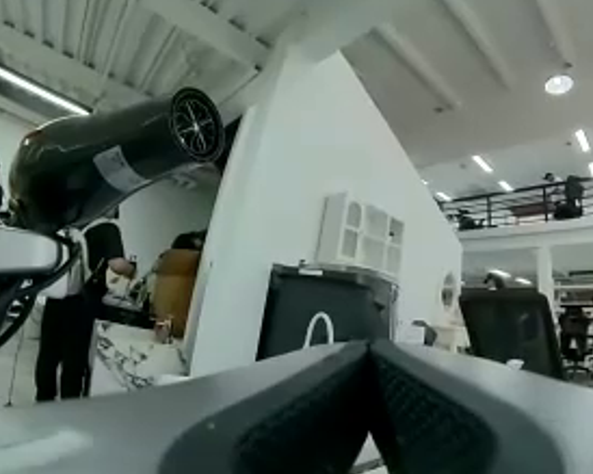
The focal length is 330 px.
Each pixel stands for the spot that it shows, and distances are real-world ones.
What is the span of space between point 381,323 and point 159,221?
3887 millimetres

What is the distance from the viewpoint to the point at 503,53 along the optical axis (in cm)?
483.4

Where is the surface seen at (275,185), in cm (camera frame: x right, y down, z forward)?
(-11.4, -27.6, 176.5)

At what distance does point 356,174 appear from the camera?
336.3cm

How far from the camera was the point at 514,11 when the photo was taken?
12.747 feet

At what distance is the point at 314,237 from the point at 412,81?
528.3 cm

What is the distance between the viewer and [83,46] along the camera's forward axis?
2.636m

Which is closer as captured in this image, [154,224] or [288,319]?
[288,319]

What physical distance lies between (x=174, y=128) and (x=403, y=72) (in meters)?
7.196

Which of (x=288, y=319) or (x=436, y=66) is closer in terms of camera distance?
(x=288, y=319)

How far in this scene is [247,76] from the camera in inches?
89.83

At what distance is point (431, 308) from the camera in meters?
3.951

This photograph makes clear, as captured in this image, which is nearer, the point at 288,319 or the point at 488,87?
the point at 288,319

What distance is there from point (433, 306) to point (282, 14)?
3719 millimetres

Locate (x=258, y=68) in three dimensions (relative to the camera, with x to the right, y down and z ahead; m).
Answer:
(-0.314, -1.205, 2.202)

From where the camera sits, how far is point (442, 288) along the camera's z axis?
4.179 metres

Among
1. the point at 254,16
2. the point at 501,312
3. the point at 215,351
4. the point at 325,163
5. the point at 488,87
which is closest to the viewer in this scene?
the point at 501,312

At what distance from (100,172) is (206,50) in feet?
8.744

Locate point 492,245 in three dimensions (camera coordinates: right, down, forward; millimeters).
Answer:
(3779, 277, 5677)

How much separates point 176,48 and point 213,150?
2.827m

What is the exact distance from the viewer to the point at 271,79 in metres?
1.869

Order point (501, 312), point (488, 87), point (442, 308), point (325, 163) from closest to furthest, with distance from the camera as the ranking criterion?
1. point (501, 312)
2. point (325, 163)
3. point (442, 308)
4. point (488, 87)

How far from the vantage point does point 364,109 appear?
3.530 meters
